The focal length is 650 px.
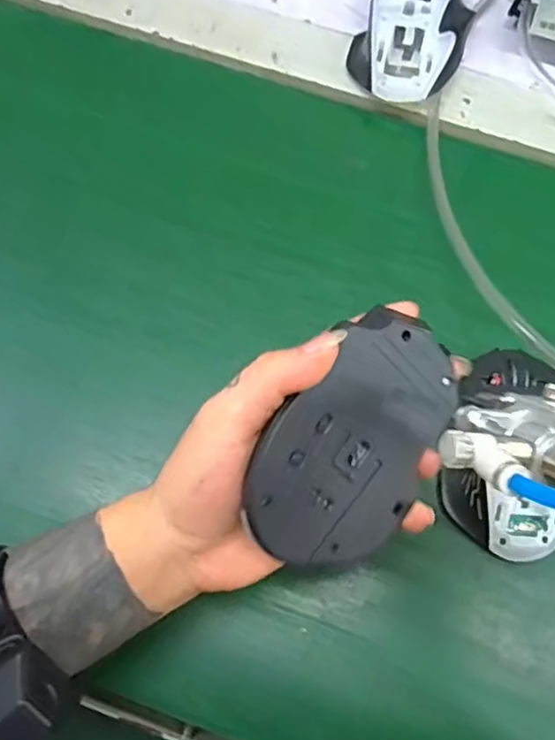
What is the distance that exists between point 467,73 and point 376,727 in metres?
0.428

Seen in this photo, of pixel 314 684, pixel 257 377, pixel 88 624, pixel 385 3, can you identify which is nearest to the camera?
pixel 257 377

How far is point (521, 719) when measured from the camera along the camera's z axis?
322 mm

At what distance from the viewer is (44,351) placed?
512mm

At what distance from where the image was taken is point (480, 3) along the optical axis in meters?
0.483

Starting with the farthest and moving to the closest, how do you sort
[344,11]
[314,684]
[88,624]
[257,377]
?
[344,11] → [314,684] → [88,624] → [257,377]

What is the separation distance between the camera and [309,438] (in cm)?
26.4

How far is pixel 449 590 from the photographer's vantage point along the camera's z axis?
349 mm

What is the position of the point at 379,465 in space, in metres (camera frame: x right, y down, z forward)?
(0.045, 0.042, 0.276)

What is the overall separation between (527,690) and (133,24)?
19.86 inches

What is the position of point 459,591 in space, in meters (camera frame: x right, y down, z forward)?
(0.101, 0.123, 0.349)

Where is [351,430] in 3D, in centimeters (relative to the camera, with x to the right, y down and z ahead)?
(3.2, 2.6, 27.1)

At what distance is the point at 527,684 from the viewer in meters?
0.327

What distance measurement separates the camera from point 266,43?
48.3cm

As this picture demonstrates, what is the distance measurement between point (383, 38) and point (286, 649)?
387 mm

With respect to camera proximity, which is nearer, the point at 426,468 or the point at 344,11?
the point at 426,468

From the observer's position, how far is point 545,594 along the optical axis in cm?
33.8

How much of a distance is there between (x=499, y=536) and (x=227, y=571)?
6.13 inches

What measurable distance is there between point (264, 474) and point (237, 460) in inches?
0.50

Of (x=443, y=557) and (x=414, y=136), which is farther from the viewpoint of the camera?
(x=414, y=136)

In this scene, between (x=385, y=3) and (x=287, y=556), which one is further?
(x=385, y=3)

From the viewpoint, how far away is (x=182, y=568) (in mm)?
283

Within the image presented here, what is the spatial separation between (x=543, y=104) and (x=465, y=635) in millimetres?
358
